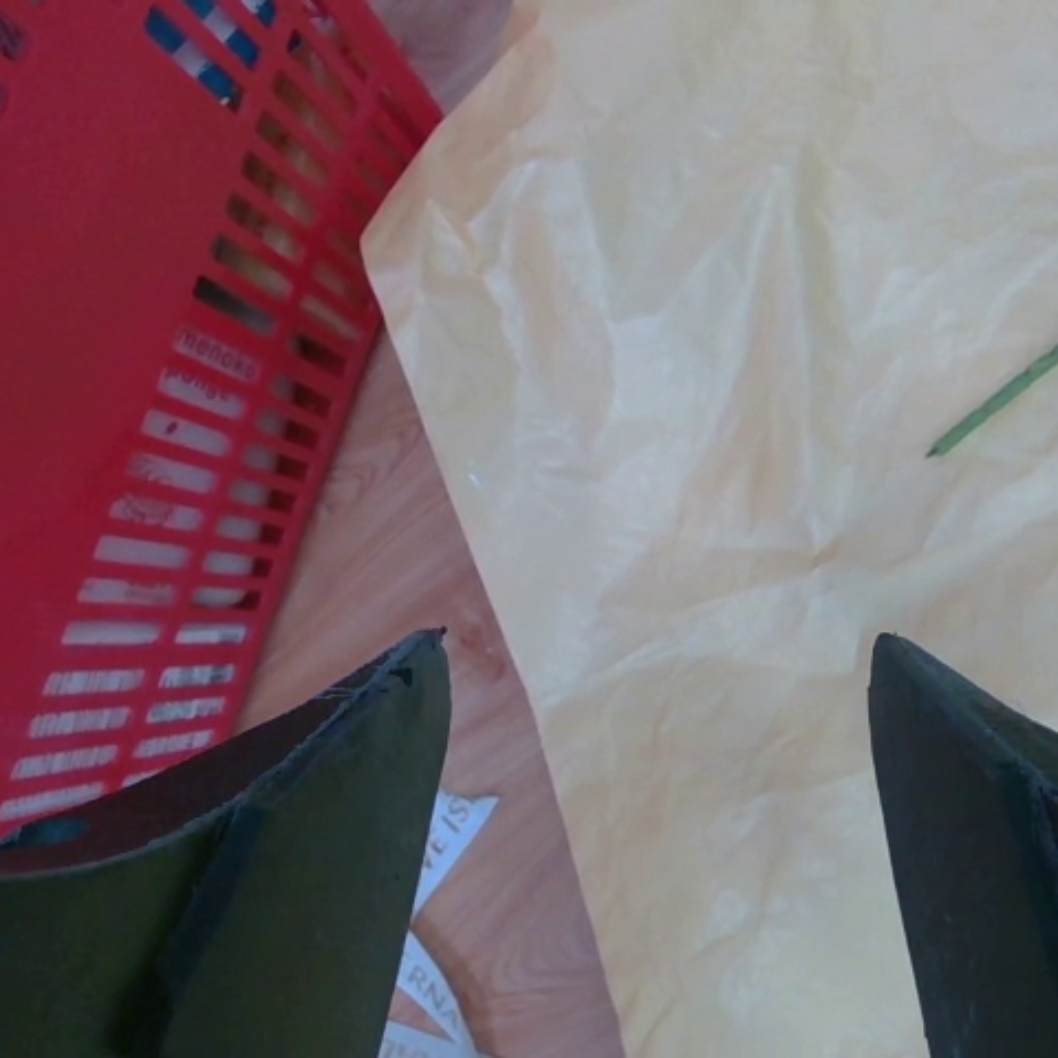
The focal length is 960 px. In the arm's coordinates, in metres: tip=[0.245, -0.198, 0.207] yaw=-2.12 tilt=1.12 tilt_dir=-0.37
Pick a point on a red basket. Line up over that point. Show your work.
Red basket: pixel (47, 188)
Where the gripper would land: (856, 694)
Gap right in the picture ≈ -0.186 m
Gap up in the picture ≈ 0.129 m
Picture right, in the arm's axes = (cos(yaw), sin(yaw)) = (cos(-2.12), sin(-2.12)) = (-0.522, -0.853)
Picture up, in the arm's axes = (-sin(yaw), cos(yaw)) = (0.853, -0.522)
Move = gap right × picture right + gap up × picture up = -0.186 × (-0.522, -0.853) + 0.129 × (0.853, -0.522) = (0.207, 0.091) m
New position = tip + move = (0.245, -0.198) + (0.207, 0.091) = (0.452, -0.107) m
Length of the move = √(0.207² + 0.091²) = 0.226 m
Lined up before the move (within 0.02 m)? 0.226 ≥ 0.02, so no
